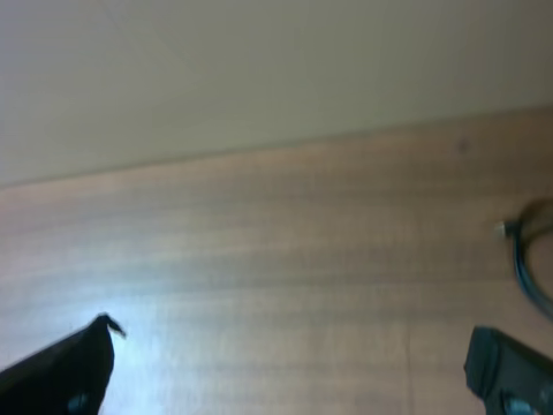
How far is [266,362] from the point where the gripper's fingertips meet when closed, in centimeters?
38.9

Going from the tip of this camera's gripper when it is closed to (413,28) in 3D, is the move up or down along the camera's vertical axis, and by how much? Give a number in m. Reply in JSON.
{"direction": "up", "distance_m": 0.242}

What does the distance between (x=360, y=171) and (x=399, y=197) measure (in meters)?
0.072

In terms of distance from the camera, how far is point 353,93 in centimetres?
51.1

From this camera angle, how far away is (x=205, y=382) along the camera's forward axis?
45.9cm

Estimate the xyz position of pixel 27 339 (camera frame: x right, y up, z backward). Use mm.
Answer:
(-356, -189, -550)

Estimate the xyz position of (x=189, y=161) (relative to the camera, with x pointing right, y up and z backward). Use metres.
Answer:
(-0.146, 0.077, -0.640)

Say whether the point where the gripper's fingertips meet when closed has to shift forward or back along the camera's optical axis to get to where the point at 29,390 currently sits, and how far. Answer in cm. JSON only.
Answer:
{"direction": "back", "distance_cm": 2.7}

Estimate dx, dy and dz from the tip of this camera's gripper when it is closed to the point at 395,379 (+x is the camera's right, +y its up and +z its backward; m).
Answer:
(0.128, -0.157, -0.313)

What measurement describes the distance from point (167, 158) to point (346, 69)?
33.5cm

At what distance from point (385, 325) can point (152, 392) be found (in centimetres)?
29.8

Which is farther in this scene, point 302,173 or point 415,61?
point 302,173

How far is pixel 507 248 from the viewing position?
445 mm

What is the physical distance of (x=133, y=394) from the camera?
0.474 metres

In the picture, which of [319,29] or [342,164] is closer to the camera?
[319,29]

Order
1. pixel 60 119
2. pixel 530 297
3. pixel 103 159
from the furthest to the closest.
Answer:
1. pixel 103 159
2. pixel 60 119
3. pixel 530 297

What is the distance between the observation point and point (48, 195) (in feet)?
2.243

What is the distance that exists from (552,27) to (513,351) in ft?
1.617

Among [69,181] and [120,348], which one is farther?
[69,181]

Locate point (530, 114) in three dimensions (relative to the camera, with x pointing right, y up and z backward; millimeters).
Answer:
(373, 136, -524)

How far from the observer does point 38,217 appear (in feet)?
2.179

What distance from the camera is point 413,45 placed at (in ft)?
1.447

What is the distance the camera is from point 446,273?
1.473 ft

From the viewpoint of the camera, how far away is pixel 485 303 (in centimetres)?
42.1

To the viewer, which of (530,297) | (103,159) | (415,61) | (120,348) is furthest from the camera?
(103,159)

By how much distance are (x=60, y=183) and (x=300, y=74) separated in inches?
19.14

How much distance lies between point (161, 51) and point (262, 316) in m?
0.352
